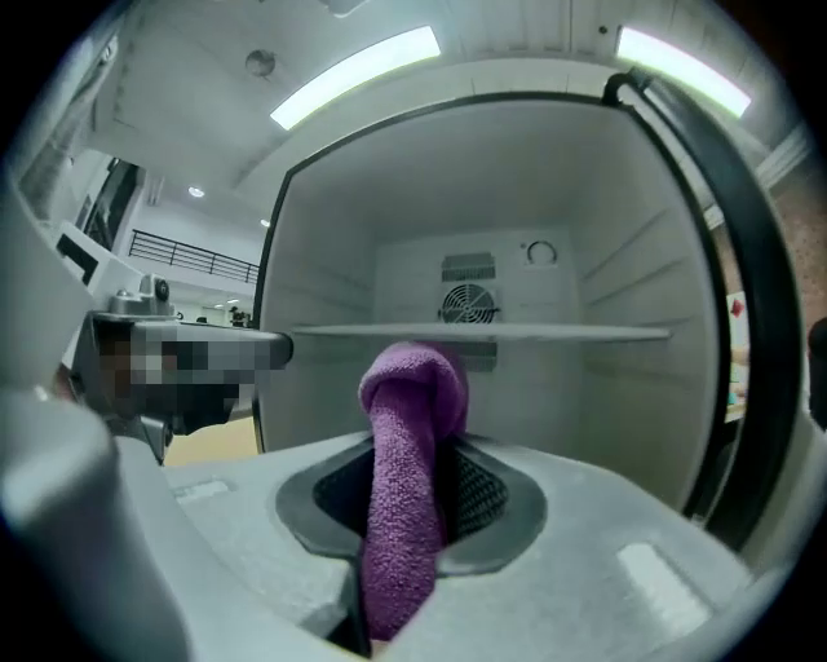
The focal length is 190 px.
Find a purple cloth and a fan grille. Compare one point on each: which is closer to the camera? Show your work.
Purple cloth: at (415, 387), depth ≈ 8.4 cm
Fan grille: at (469, 304), depth ≈ 29.3 cm
Comparison: 8.4 < 29.3
Answer: purple cloth
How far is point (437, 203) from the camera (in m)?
0.249
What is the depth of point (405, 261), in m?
0.348
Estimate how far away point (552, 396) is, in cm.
24.7
